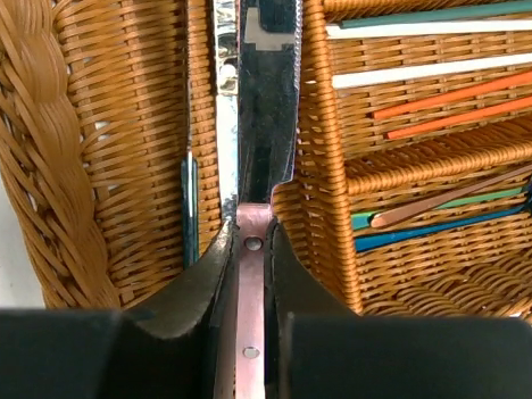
(1) What forward distance along the approach axis separates the fingertips from the brown woven wicker tray @ (x=13, y=74)? Round it.
Solution: about 5 cm
(2) What's the distance between the gripper's fingertips and the pink handle @ (x=251, y=298)? Round it.
Solution: about 3 cm
(3) How far apart sideways are the gripper tips and the brown woven wicker tray @ (x=13, y=74), and in what direction? Round it.
Solution: 9 cm left
